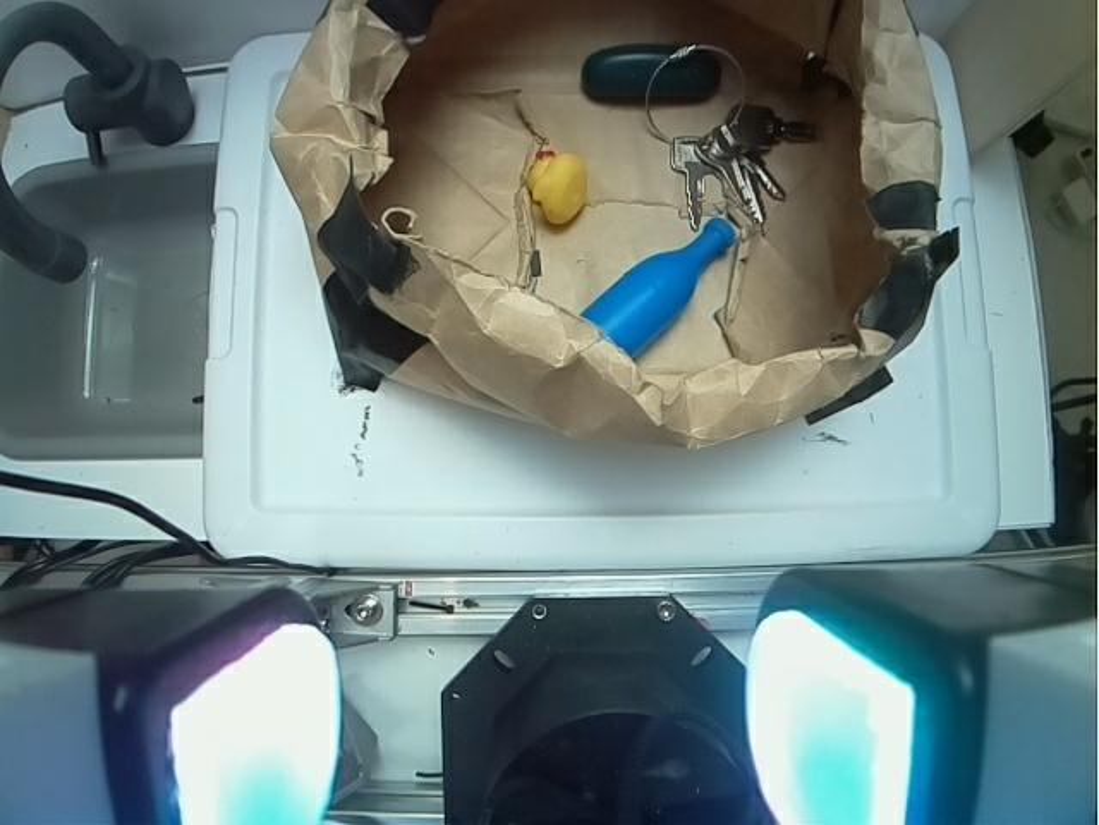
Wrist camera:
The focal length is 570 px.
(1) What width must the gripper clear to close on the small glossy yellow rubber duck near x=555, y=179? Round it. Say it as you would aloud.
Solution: three centimetres
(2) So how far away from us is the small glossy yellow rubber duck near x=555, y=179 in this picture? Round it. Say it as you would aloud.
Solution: twenty-eight centimetres
